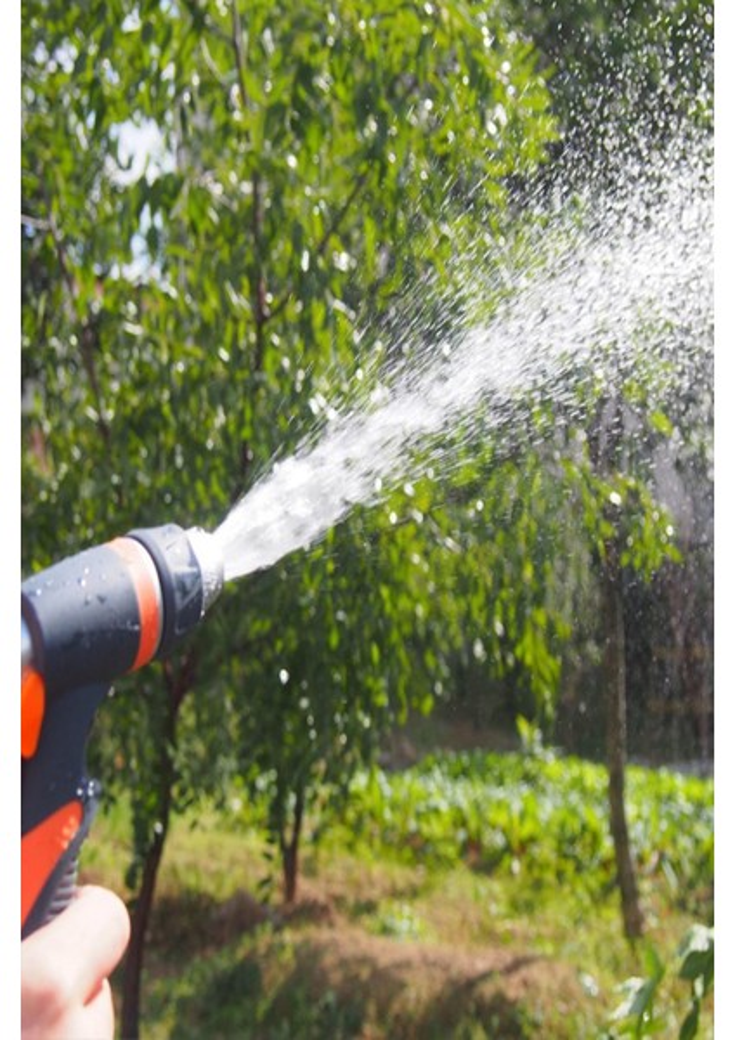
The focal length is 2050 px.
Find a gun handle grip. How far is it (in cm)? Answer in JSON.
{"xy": [54, 858], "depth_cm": 67.3}
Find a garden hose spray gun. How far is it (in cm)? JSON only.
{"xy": [80, 673], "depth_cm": 66.0}
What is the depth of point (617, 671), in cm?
99.9
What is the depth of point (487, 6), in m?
0.933
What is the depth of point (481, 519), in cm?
94.6
